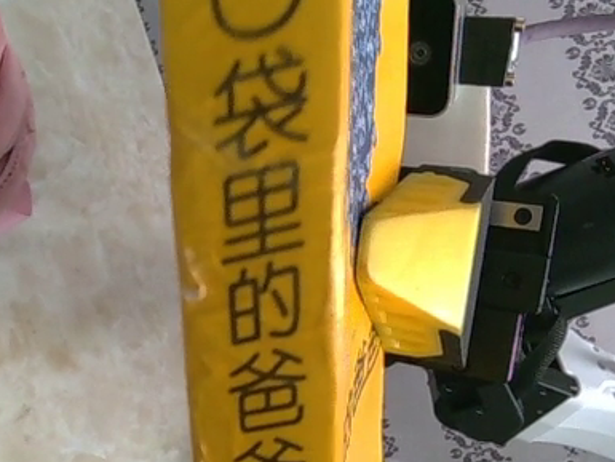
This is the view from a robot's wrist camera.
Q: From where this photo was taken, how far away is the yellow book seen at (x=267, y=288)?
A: 5.0 centimetres
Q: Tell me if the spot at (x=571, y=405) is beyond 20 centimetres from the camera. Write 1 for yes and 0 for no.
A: 1
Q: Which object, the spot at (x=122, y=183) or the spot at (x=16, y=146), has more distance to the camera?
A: the spot at (x=122, y=183)
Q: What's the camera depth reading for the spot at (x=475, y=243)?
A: 16.3 centimetres
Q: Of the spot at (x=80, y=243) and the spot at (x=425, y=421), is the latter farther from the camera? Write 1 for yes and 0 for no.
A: 1
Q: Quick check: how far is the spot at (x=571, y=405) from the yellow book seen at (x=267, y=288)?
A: 33.6 centimetres
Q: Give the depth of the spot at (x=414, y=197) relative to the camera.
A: 17.1 centimetres
